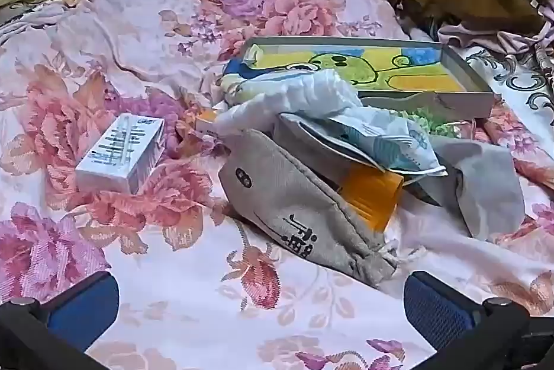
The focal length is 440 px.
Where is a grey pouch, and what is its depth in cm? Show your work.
Location: (304, 211)
Opposite edges: (228, 156), (384, 279)
Apparent size = √((384 - 228)² + (279 - 156)²) = 199 px
Physical size ≈ 13.5 cm
Depth = focal length × physical size / apparent size = 440 × 13.5 / 199 = 29.8 cm
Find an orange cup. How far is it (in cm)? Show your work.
Location: (372, 193)
Opposite edges: (341, 183), (395, 206)
Apparent size = √((395 - 341)² + (206 - 183)²) = 59 px
Physical size ≈ 4.8 cm
Depth = focal length × physical size / apparent size = 440 × 4.8 / 59 = 35.8 cm
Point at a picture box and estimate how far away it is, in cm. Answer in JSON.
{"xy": [375, 69], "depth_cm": 69.6}
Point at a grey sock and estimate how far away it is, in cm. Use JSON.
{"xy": [488, 184], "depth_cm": 34.3}
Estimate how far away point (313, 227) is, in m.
0.294
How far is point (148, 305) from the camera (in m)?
0.269
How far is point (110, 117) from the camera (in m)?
0.462
